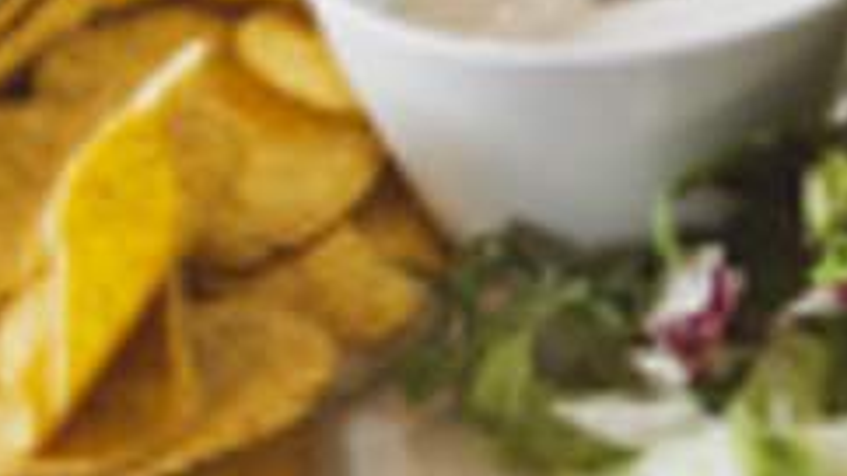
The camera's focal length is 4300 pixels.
camera depth of point column 771, row 344 (cm): 74.7
estimated depth of the tortilla chip at column 110, row 239 (cm): 74.3
camera depth of point column 778, row 355 (cm): 74.4
distance point column 99, row 407 to the tortilla chip at column 110, row 239 (cm): 3.2
straight-line distance point column 771, row 344 to point column 530, row 225 (cm): 5.2
